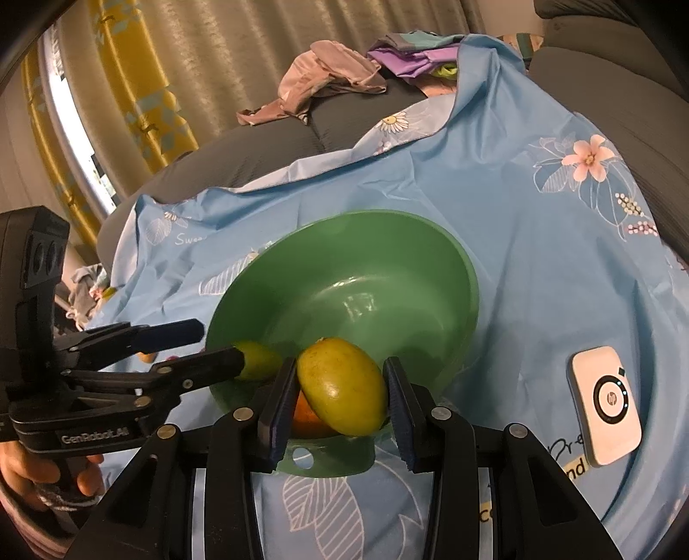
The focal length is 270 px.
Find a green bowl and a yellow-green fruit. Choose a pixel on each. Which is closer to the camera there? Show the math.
Green bowl: pixel (383, 281), depth ≈ 26.5 cm
Yellow-green fruit: pixel (343, 384), depth ≈ 9.4 cm
Compare the depths: 9.4 < 26.5
Closer: yellow-green fruit
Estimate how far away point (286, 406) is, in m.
0.09
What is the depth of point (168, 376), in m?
0.10
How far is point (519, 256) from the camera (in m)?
0.25
